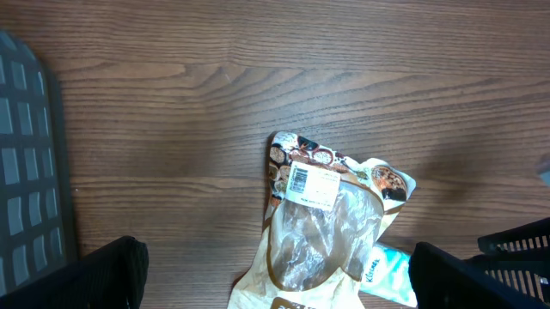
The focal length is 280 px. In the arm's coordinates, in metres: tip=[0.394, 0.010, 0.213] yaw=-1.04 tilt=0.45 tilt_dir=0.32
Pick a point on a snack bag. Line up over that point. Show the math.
Snack bag: pixel (339, 197)
Spot straight below the gripper: (255, 182)
Error right in the image ≈ 0.079 m
Error up in the image ≈ -0.009 m
Image right, in the arm's axes = (cos(yaw), sin(yaw)) = (cos(-1.04), sin(-1.04)) = (0.506, -0.862)
Image up, in the arm's axes = (-sin(yaw), cos(yaw)) = (0.862, 0.506)
Move = error right * image right + error up * image up = 0.079 * (0.506, -0.862) + (-0.009) * (0.862, 0.506) = (0.032, -0.073) m
Goal = tip + move = (0.394, 0.010) + (0.032, -0.073) = (0.426, -0.063) m
Distance to move = sqrt(0.032^2 + (-0.073)^2) = 0.080 m
Lined up before moving (within 0.02 m)? 0.080 >= 0.02, so no
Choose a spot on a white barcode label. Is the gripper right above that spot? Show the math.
White barcode label: pixel (314, 181)
Spot straight below the gripper: (255, 182)
Error right in the image ≈ 0.055 m
Error up in the image ≈ 0.007 m
Image right, in the arm's axes = (cos(yaw), sin(yaw)) = (cos(-1.04), sin(-1.04)) = (0.506, -0.862)
Image up, in the arm's axes = (-sin(yaw), cos(yaw)) = (0.862, 0.506)
Move = error right * image right + error up * image up = 0.055 * (0.506, -0.862) + 0.007 * (0.862, 0.506) = (0.034, -0.044) m
Goal = tip + move = (0.394, 0.010) + (0.034, -0.044) = (0.428, -0.034) m
Distance to move = sqrt(0.034^2 + (-0.044)^2) = 0.056 m
Lined up (within 0.02 m)? 0.056 >= 0.02, so no
